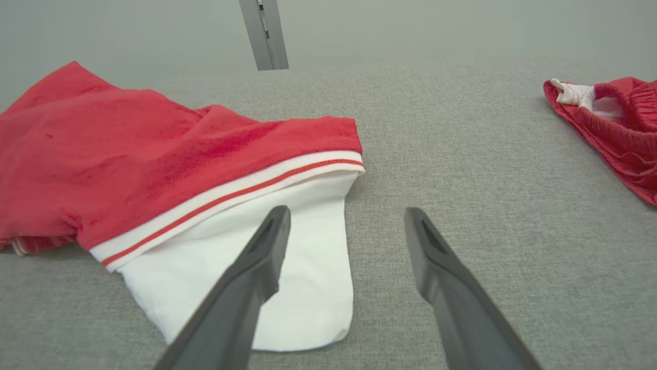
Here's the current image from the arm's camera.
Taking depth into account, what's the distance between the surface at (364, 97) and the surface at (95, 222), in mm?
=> Approximately 239 millimeters
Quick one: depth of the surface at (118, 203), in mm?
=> Approximately 169 millimeters
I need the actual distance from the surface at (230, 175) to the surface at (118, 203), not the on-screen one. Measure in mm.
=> Approximately 65 millimeters
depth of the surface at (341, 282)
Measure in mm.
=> Approximately 149 millimeters
